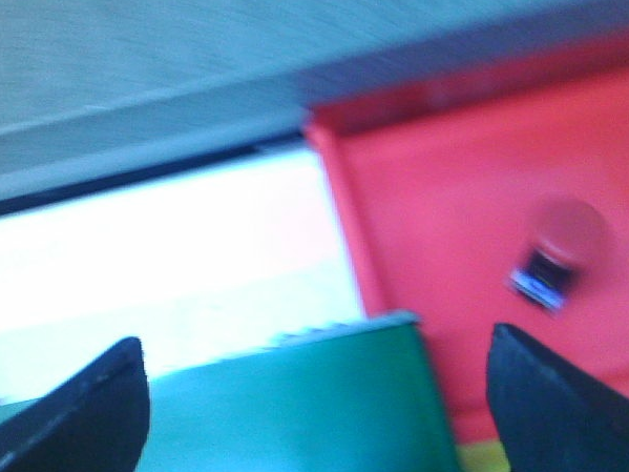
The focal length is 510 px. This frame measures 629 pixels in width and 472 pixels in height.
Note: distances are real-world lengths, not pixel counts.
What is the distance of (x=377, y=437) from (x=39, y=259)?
29.0 cm

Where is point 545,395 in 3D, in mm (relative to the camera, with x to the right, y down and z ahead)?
(40, 28, 90)

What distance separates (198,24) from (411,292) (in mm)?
229

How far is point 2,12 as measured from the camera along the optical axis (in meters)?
0.379

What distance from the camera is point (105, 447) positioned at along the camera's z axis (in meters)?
0.094

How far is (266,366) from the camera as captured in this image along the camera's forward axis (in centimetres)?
26.4

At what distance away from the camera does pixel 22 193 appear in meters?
0.406

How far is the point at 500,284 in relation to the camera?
0.334 m

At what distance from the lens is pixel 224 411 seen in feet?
0.842

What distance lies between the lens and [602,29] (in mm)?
350

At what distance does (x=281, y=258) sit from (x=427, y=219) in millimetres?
107

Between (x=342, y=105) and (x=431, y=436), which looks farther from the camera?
(x=342, y=105)

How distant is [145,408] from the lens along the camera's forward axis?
11.2cm

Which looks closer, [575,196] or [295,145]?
[575,196]

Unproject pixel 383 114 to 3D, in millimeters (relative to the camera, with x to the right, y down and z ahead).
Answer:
(52, -92, 387)

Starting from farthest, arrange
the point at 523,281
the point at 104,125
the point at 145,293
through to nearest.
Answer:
1. the point at 145,293
2. the point at 104,125
3. the point at 523,281

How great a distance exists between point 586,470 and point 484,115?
0.350 meters

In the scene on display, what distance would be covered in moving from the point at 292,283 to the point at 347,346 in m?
0.102

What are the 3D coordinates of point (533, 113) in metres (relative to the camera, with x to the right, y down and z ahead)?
(0.166, -0.093, 0.389)

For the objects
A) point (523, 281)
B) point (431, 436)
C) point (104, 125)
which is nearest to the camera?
point (431, 436)

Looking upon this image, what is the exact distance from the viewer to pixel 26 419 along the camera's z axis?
8.1cm

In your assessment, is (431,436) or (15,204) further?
(15,204)

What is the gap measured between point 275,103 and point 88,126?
0.405ft
